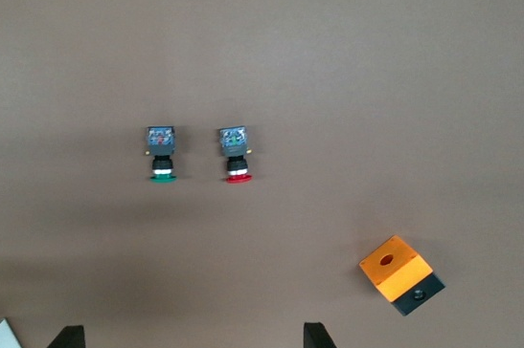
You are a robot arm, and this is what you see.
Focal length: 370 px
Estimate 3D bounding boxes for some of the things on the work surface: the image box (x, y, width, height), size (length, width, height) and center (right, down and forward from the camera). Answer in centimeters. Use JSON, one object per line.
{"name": "orange and black block", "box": [359, 235, 85, 80], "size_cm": [7.4, 7.3, 7.6], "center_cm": [20.0, 14.5, 56.4]}

